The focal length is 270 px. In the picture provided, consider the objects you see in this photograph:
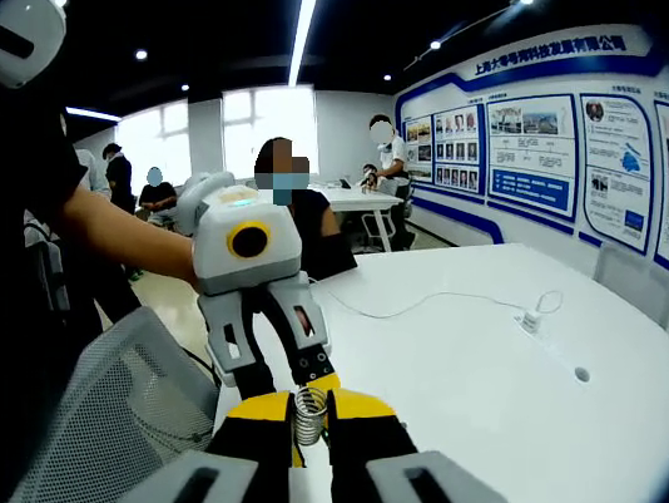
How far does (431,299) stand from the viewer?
1.902 ft

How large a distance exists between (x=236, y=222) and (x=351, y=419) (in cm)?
12.3

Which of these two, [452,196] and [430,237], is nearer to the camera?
[452,196]

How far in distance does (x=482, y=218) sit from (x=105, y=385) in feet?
10.824

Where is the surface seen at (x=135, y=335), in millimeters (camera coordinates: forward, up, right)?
(239, -98, -236)

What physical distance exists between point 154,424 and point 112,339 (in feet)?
0.374

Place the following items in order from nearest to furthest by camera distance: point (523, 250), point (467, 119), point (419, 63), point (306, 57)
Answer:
point (523, 250), point (467, 119), point (419, 63), point (306, 57)

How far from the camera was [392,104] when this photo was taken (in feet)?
14.739

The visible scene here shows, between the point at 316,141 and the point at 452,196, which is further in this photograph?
the point at 316,141

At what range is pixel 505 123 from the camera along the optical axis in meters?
2.069

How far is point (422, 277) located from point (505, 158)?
239.3 centimetres

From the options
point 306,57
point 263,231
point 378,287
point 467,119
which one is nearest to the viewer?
point 263,231

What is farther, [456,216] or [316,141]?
[316,141]

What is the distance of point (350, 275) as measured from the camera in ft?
2.383

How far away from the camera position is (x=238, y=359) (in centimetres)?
14.7

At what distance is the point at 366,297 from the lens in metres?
0.598

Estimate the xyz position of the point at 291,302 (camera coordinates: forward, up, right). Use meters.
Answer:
(0.184, -0.036, -0.031)

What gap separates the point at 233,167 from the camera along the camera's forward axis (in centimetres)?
434.4

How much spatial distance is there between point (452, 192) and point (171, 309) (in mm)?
3586

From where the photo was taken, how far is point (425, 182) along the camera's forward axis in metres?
3.953

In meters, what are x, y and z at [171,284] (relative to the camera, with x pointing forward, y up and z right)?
(2.582, -0.351, -1.850)

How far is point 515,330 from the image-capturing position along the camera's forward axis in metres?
0.436

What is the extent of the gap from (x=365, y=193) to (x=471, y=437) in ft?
8.740
